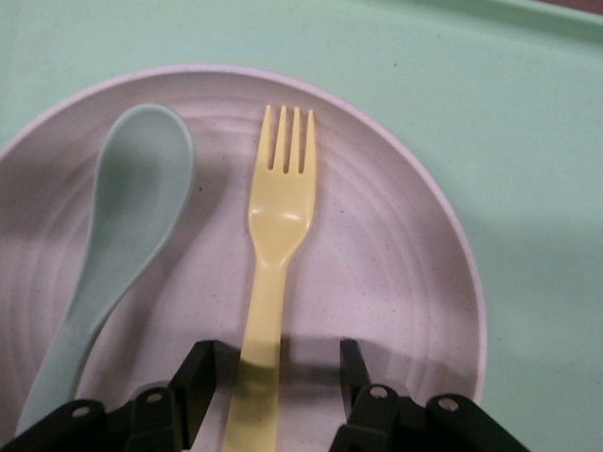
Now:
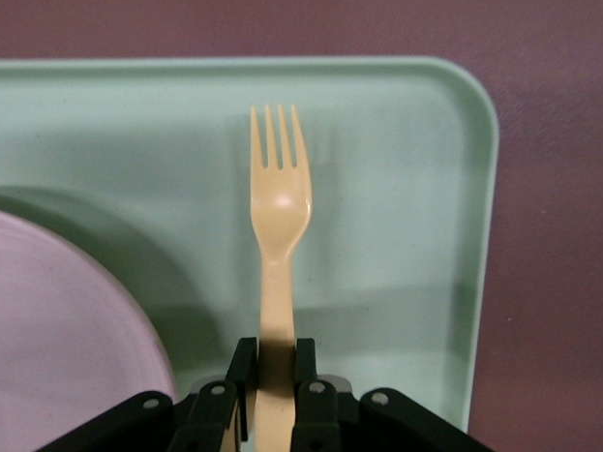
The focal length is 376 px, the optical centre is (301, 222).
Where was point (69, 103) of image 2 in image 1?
[446, 37]
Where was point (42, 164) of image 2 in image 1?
[394, 91]
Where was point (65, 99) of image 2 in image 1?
[443, 32]
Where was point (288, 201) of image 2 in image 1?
moved
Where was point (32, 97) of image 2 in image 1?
[410, 22]
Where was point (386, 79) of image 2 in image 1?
out of view
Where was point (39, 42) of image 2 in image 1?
out of view
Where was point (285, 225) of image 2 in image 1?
moved
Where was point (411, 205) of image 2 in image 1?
out of view
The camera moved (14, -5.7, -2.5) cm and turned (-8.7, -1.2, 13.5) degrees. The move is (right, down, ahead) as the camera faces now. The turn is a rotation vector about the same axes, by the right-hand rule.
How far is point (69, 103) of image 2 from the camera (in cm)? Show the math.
In image 1: (446, 37)
Lens distortion: small
Corrected for the turn = (446, 37) rotated by (8.7, 1.2, -13.5) degrees = (411, -76)
Disparity in x = 411 - 69 = 342 px
Pixels from centre = 411 - 301 = 110 px
Depth = (focal length * move right - pixels from centre * move ahead) / disparity = (376 * 14 - 110 * (-2.5)) / 342 = (5264 - (-275)) / 342 = 5539 / 342 = 16.2 cm
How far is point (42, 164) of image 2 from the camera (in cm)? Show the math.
In image 1: (394, 91)
Lens distortion: small
Corrected for the turn = (394, 91) rotated by (8.7, 1.2, -13.5) degrees = (367, 1)
Disparity in x = 367 - 42 = 325 px
Pixels from centre = 367 - 301 = 66 px
Depth = (focal length * move right - pixels from centre * move ahead) / disparity = (376 * 14 - 66 * (-2.5)) / 325 = (5264 - (-165)) / 325 = 5429 / 325 = 16.7 cm
